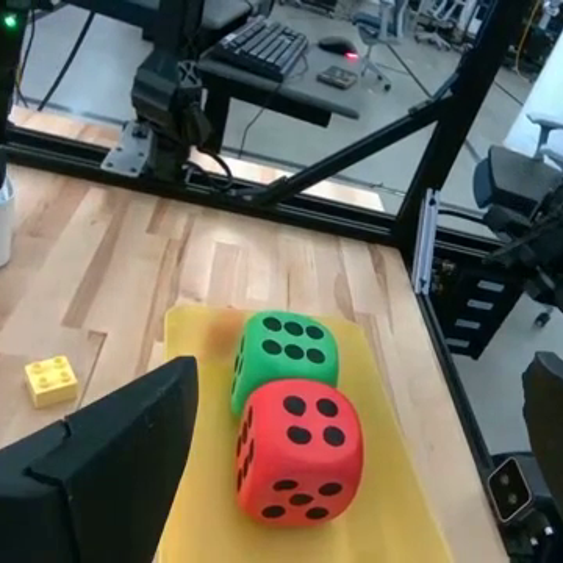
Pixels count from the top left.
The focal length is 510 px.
To point right at the yellow tray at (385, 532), I need to shift 4.8 cm to the right and 26.7 cm down.
Measured at the fingertips, my distance to the green die at (286, 351) is 30.9 cm.
